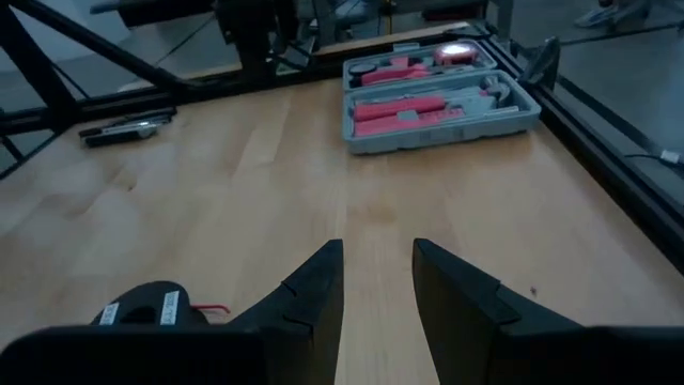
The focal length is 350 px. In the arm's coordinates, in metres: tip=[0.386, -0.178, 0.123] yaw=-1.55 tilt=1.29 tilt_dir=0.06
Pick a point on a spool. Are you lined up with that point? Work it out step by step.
Spool: pixel (144, 305)
Where the gripper would land, going straight down: below the image
Offset right in the image ≈ -0.156 m
Offset up in the image ≈ 0.061 m
Image right, in the arm's axes = (cos(yaw), sin(yaw)) = (cos(-1.55), sin(-1.55)) = (0.021, -1.000)
Image up, in the arm's axes = (-sin(yaw), cos(yaw)) = (1.000, 0.021)
Move = offset right × image right + offset up × image up = -0.156 × (0.021, -1.000) + 0.061 × (1.000, 0.021) = (0.058, 0.157) m
Target = tip + move = (0.386, -0.178) + (0.058, 0.157) = (0.444, -0.021) m
Distance to move = √(0.058² + 0.157²) = 0.167 m
Lined up (within 0.02 m)? 0.167 ≥ 0.02, so no
